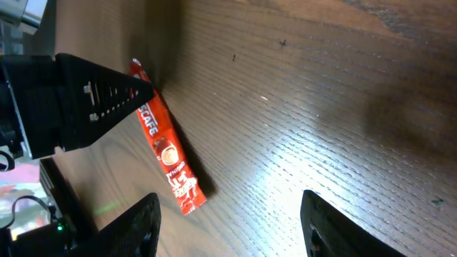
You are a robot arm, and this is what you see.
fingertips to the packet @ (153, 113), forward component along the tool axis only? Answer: 13.2 cm
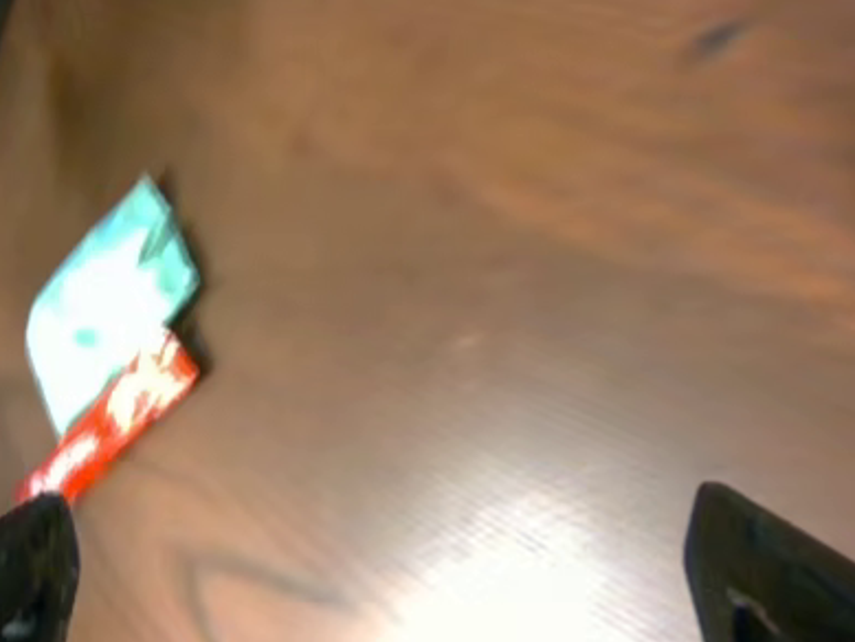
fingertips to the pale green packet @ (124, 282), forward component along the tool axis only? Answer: 27.5 cm
